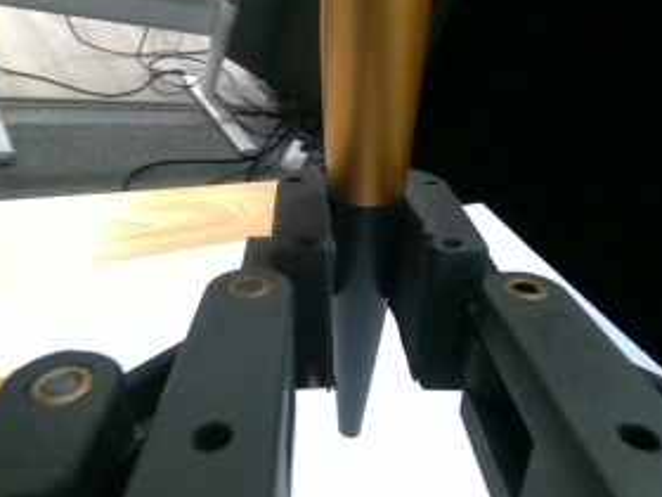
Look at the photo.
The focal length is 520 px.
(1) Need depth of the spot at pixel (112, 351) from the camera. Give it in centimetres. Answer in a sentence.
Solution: The distance from the camera to the spot at pixel (112, 351) is 30.5 cm.
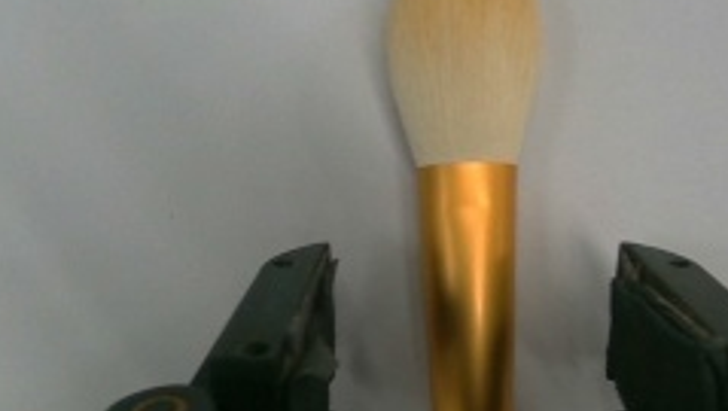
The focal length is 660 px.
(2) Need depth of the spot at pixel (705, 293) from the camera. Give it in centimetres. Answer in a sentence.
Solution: The distance from the camera to the spot at pixel (705, 293) is 7.6 cm.
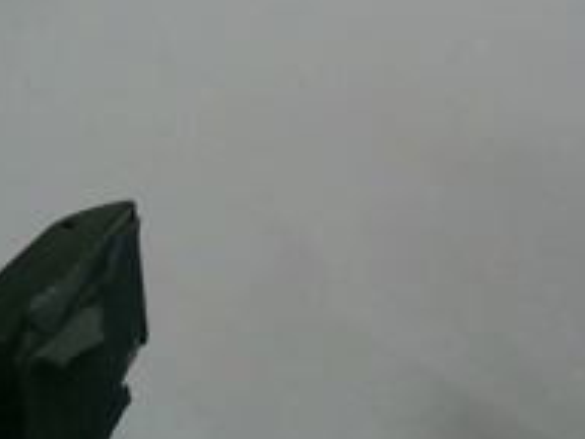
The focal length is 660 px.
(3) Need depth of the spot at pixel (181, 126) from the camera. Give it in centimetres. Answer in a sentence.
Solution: The distance from the camera to the spot at pixel (181, 126) is 22.4 cm.
